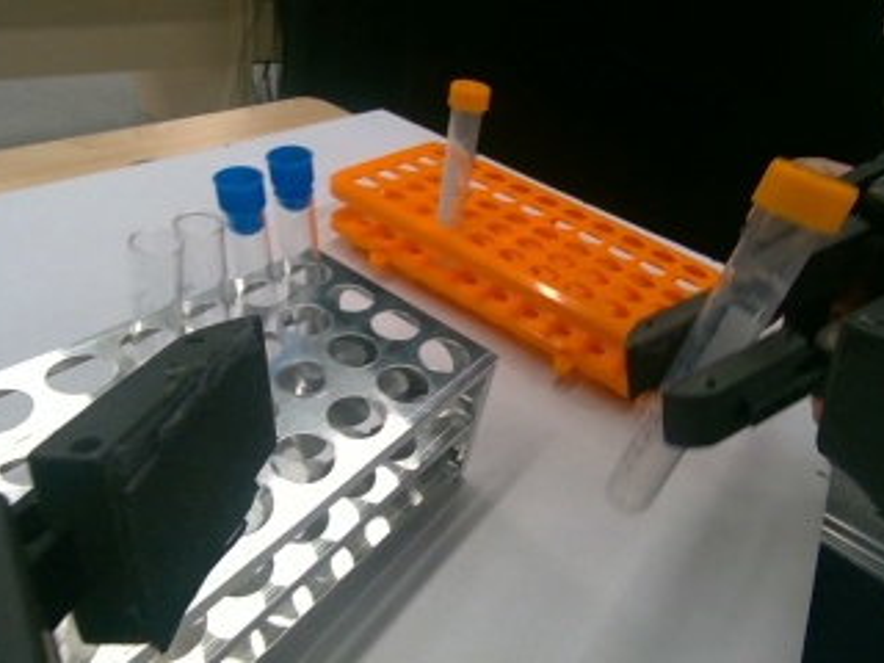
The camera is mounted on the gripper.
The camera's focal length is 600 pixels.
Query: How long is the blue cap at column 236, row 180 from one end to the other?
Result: 0.022m
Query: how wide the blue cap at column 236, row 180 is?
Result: 0.014m
